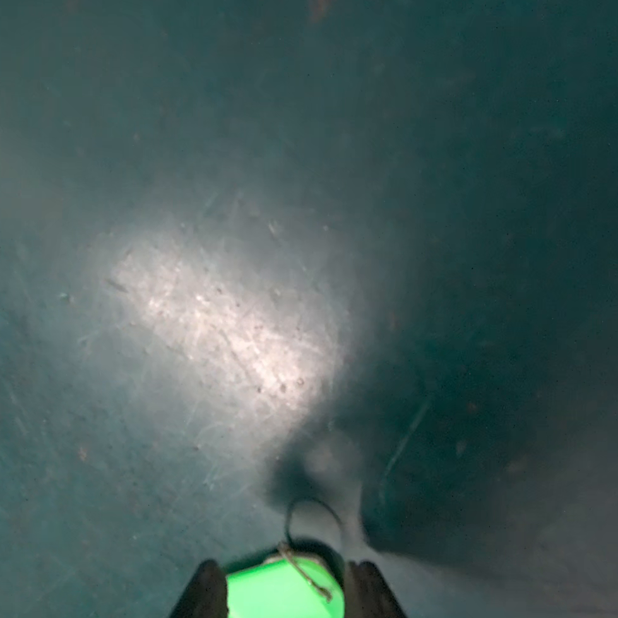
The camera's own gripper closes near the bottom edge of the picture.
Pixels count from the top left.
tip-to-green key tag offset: Right by 1 millimetre / down by 20 millimetres / forward by 12 millimetres.
